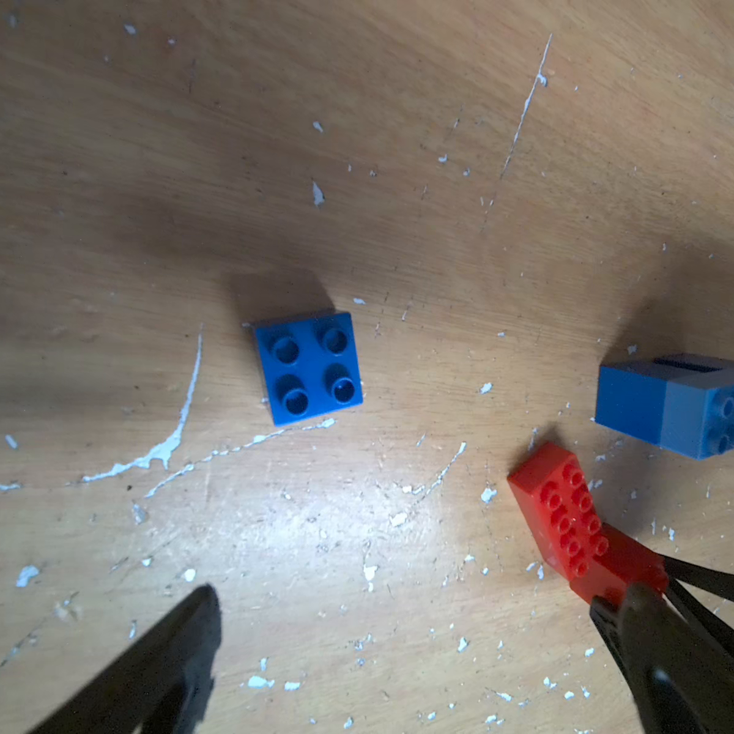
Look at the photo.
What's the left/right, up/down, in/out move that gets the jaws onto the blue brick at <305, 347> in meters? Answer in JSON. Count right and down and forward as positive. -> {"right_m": -0.034, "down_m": -0.033, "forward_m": 0.062}
